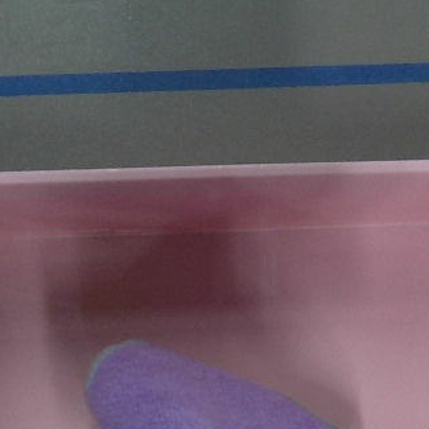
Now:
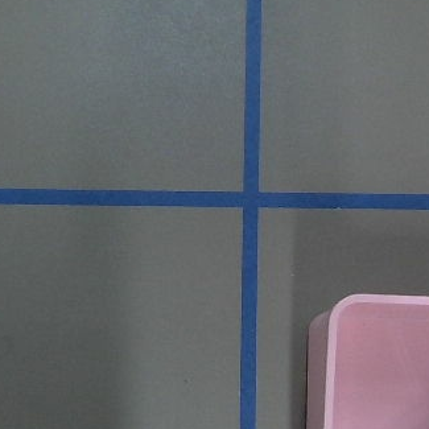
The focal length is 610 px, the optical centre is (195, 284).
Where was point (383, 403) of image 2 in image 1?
[19, 346]
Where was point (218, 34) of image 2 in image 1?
out of view
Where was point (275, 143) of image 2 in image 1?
out of view
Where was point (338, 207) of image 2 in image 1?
out of view
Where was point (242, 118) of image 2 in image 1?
out of view
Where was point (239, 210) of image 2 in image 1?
out of view
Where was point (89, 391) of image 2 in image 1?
out of view
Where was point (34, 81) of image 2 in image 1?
out of view
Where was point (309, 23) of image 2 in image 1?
out of view
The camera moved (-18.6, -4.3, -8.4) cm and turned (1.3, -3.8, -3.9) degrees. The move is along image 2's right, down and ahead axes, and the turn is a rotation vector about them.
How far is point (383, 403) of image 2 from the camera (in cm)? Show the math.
In image 1: (19, 346)
Lens distortion: small
With the camera's turn undone = (19, 346) rotated by (-1.3, 3.8, 3.9) degrees = (57, 348)
Parallax in x = 57 - 383 = -326 px
Pixels from centre = 57 - 195 = -138 px
Depth = (focal length * move right - pixels from centre * move ahead) / parallax = (610 * (-18.6) - (-138) * (-8.4)) / (-326) = (-11346 - 1159.2) / (-326) = -12505.2 / (-326) = 38.4 cm
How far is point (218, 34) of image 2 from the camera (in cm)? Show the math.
In image 1: out of view, so can't triangulate
Depth ≈ 40.0 cm
